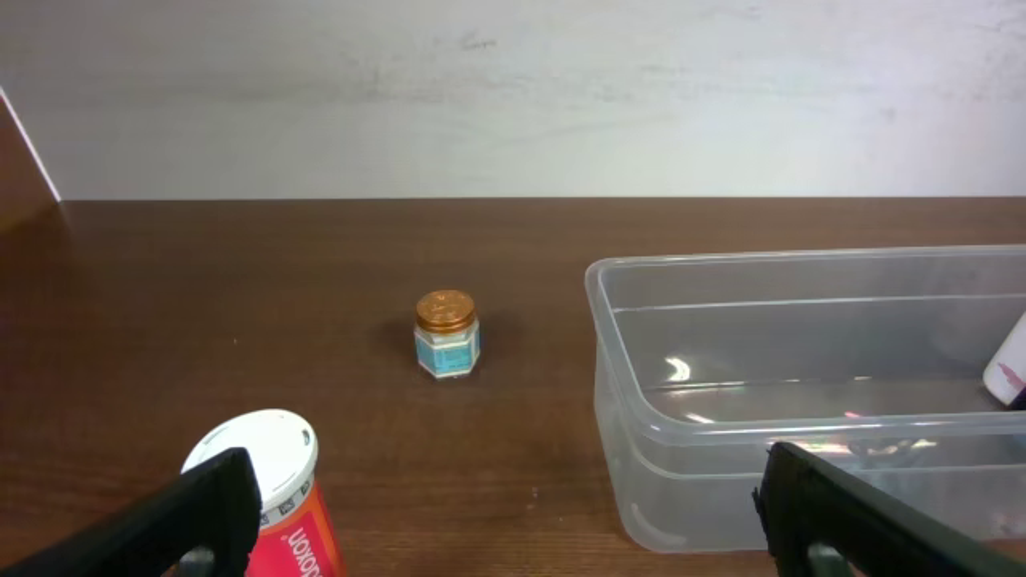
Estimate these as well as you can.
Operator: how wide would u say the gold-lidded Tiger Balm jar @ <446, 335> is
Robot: Around 0.041 meters.
